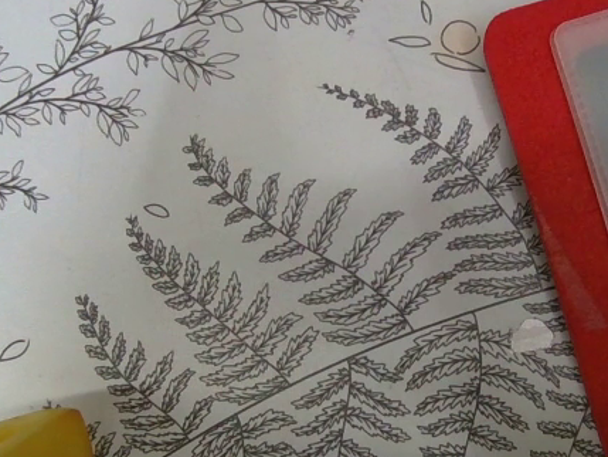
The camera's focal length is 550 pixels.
[request] Depth of the surface at [605, 46] from the viewer?
[reply] 10.0 centimeters.
[request] Could you estimate how far the surface at [523, 4] is from the camera?
[reply] 10.4 centimeters.
[request] When you look at this photo, can you tell me which of the two, the surface at [560, 74] or the surface at [58, 60], is positioned farther away from the camera that took it?
[reply] The surface at [58, 60].
[request] Can you tell me which is farther away, the surface at [542, 273] or the surface at [63, 23]?
[reply] The surface at [63, 23].
[request] Give the depth of the surface at [142, 456] relative to the camera.
[reply] 10.6 centimeters.
[request] How far apart, point to point, are the surface at [58, 60] and the surface at [142, 456]?
[reply] 8.1 centimeters.
